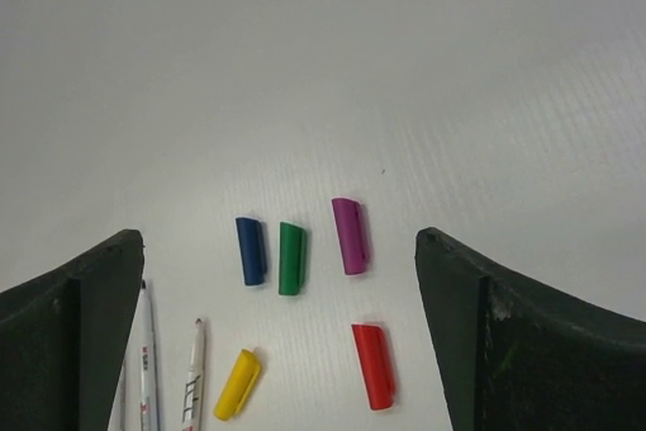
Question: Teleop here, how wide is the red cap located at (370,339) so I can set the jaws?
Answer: 0.016m

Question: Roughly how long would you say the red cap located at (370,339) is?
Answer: 0.040m

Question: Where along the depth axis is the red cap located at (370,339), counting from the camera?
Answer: 0.249m

